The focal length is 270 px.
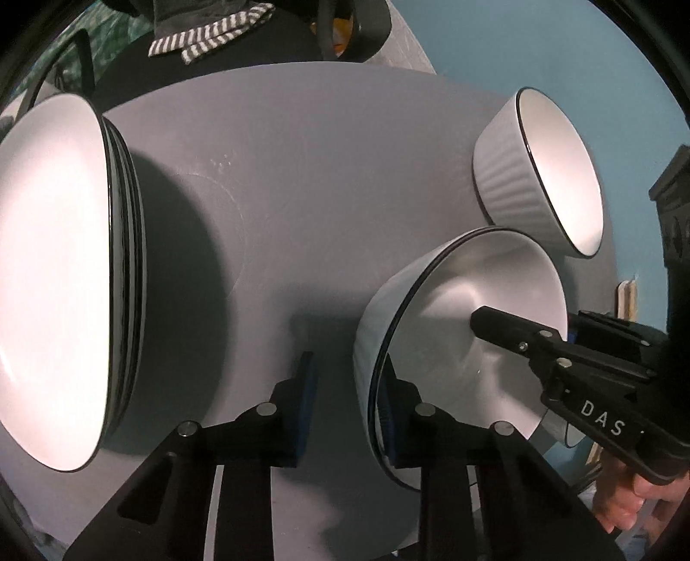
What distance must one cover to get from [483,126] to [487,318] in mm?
150

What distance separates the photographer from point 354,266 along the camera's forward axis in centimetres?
13.4

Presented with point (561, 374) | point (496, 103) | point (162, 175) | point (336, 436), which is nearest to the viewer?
point (561, 374)

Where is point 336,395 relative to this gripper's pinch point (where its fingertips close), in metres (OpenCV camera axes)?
(-0.004, 0.022, 0.005)

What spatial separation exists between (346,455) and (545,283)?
0.492 ft

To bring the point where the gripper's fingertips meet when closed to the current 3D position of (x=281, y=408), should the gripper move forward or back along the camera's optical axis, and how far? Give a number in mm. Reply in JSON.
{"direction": "back", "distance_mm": 50}

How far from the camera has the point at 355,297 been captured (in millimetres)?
135

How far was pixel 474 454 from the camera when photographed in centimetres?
6.1

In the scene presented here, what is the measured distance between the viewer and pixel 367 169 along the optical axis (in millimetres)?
133

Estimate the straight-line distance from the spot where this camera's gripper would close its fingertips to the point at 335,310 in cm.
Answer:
2.5

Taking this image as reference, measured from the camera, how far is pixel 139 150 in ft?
0.317

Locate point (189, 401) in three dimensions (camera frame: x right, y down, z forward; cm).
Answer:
(-8.2, 5.8, 11.3)

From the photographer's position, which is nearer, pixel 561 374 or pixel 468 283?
pixel 561 374

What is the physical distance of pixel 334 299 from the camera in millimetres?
132

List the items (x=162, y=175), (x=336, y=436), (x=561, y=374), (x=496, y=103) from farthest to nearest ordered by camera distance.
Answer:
(x=496, y=103)
(x=336, y=436)
(x=162, y=175)
(x=561, y=374)

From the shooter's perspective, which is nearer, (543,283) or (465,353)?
(543,283)

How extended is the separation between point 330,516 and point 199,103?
0.278 meters

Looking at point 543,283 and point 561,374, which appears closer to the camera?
point 561,374

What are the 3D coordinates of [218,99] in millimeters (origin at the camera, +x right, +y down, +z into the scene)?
(-71, -108, 107)

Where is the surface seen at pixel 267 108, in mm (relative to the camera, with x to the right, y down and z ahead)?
(-42, -100, 115)

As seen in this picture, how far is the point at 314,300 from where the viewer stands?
0.424ft

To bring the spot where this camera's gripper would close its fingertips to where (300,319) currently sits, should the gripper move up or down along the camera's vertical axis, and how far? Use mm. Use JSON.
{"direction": "up", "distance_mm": 21}

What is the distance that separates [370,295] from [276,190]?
0.072m

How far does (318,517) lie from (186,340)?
15.1cm

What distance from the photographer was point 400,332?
0.130m

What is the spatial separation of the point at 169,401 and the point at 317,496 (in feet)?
0.361

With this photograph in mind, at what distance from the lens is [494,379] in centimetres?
13.4
